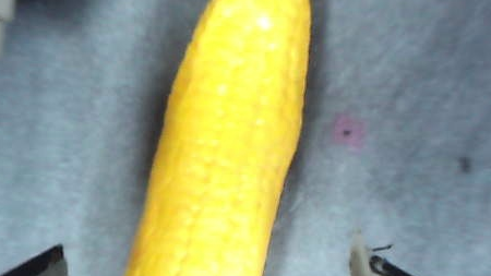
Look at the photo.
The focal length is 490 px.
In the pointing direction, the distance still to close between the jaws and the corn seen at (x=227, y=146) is 0.7 centimeters.
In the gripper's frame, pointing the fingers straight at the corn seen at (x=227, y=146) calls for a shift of 0.4 centimeters to the right and 3.0 centimeters up.
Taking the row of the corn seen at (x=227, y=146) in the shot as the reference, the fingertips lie below it.
